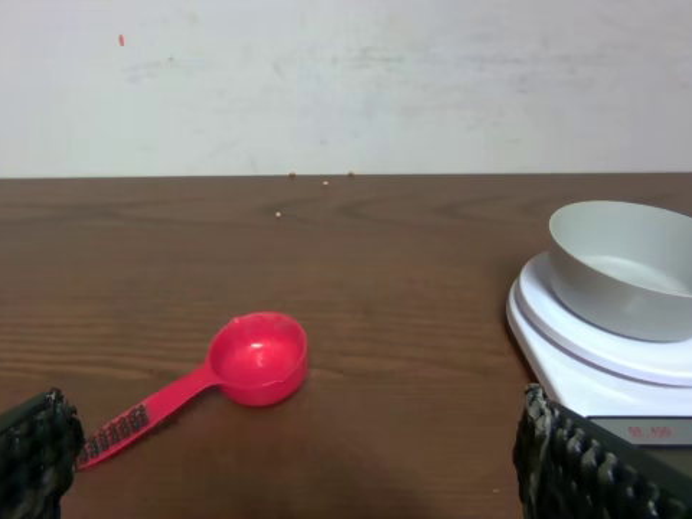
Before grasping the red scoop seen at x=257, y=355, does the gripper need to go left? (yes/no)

Yes

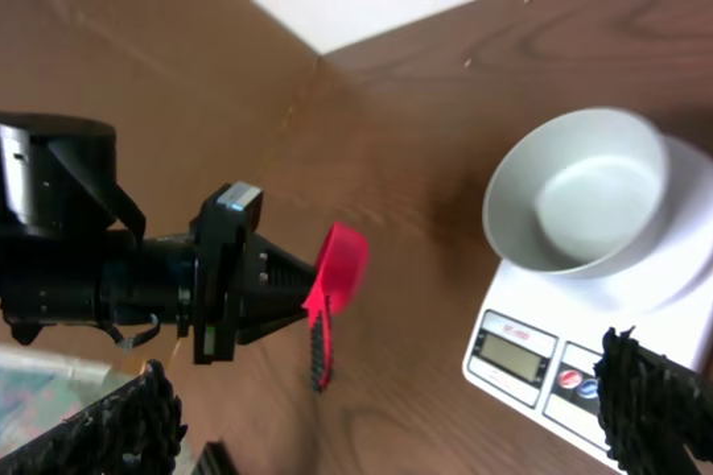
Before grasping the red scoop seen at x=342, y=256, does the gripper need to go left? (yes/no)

Yes

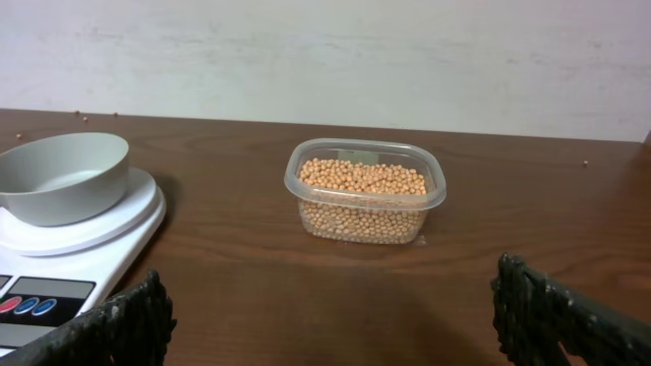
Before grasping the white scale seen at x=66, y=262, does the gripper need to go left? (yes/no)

Yes

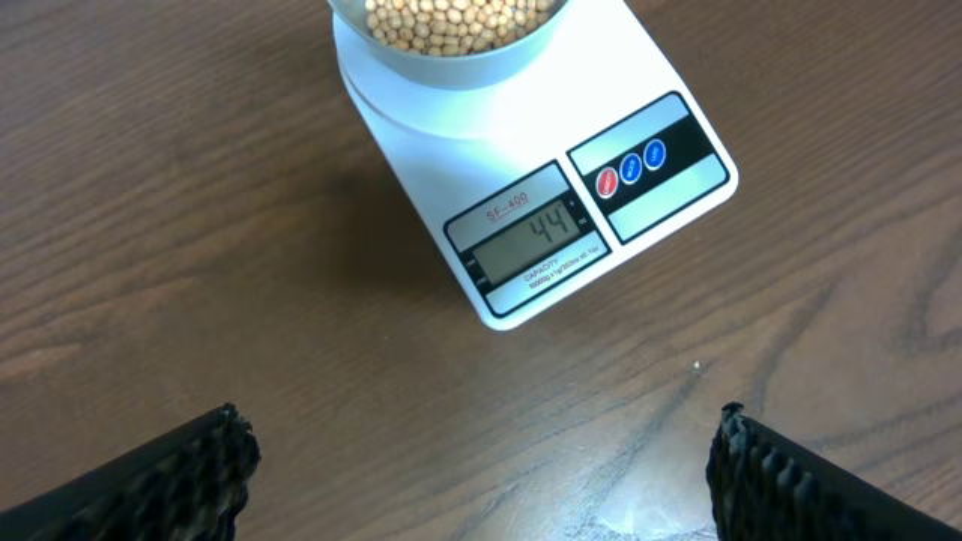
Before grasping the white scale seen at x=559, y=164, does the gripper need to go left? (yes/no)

No

